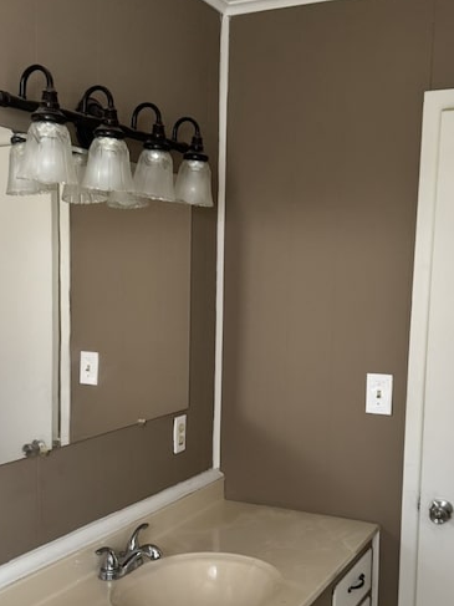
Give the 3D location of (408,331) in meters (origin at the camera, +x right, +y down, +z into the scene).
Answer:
(0.54, 0.09, 2.32)

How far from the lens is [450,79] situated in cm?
229

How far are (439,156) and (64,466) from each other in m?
1.35

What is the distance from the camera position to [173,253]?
234 centimetres

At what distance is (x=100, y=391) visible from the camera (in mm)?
2009

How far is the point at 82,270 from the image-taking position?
76.7 inches

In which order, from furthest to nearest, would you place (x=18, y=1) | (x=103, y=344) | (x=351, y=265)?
(x=351, y=265) → (x=103, y=344) → (x=18, y=1)

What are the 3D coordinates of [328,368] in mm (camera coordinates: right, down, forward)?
(317, 206, 2435)

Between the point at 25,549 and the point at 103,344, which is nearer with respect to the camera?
the point at 25,549

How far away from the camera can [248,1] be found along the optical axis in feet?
8.25

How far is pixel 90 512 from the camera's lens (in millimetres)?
1939

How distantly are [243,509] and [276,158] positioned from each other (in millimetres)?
1117

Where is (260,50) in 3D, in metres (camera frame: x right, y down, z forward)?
(0.10, -0.78, 2.53)

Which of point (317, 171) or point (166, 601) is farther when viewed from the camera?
point (317, 171)

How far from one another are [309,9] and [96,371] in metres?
1.29

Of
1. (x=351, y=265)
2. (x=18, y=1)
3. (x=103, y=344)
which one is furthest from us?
(x=351, y=265)

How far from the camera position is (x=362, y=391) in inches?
94.0

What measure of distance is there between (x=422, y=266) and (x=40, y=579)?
1.35 m

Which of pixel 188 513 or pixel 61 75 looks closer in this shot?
pixel 61 75

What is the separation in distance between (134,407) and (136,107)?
2.60 ft

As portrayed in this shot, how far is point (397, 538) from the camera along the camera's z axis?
7.66 ft

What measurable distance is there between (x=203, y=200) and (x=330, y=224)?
0.48 metres

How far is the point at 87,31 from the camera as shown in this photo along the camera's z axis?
1918 millimetres
